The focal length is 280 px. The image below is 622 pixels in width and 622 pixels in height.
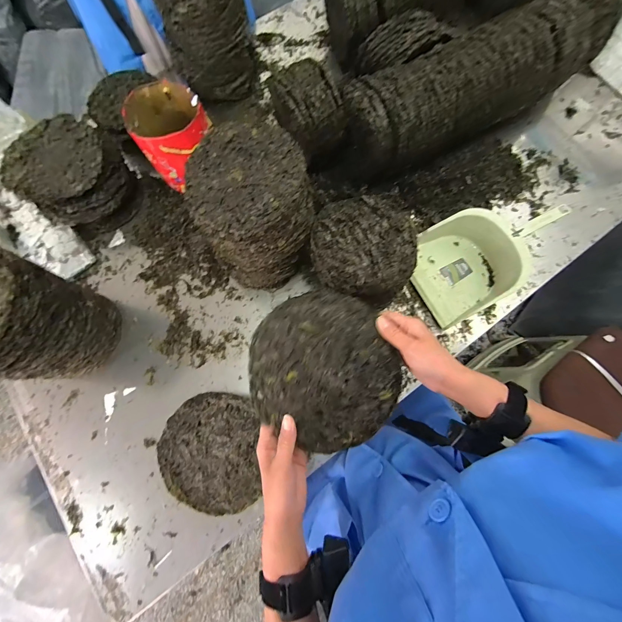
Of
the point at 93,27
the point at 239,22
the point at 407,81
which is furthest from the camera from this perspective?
the point at 93,27

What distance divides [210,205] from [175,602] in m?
1.49

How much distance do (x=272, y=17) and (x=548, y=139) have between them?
104.0 cm

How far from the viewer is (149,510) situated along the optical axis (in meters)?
0.58

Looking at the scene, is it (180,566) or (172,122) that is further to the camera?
(172,122)

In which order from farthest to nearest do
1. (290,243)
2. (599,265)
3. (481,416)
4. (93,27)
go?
(599,265)
(93,27)
(290,243)
(481,416)

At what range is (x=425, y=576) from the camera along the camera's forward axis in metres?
0.22

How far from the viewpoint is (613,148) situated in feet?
2.85

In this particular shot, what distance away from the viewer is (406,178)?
0.74 m

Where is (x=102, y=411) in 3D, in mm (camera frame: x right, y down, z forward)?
(-466, 223, 633)

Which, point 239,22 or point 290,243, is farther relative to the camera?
point 239,22

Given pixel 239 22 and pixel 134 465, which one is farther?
pixel 239 22

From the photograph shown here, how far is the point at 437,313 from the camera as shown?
0.65 meters

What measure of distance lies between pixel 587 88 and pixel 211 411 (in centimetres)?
139.9

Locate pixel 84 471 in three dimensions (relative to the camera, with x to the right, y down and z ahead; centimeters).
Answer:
(-47.9, 33.8, 60.0)

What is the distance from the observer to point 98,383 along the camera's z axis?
2.144ft

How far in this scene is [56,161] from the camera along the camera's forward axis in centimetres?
63.1

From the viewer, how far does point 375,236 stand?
521 millimetres

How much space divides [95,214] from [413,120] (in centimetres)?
75.1

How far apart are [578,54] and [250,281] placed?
952 millimetres

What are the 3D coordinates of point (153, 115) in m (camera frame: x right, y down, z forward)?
(-0.386, -0.480, 0.690)

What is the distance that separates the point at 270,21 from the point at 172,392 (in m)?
1.20

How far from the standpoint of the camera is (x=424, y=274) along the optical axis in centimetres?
66.9
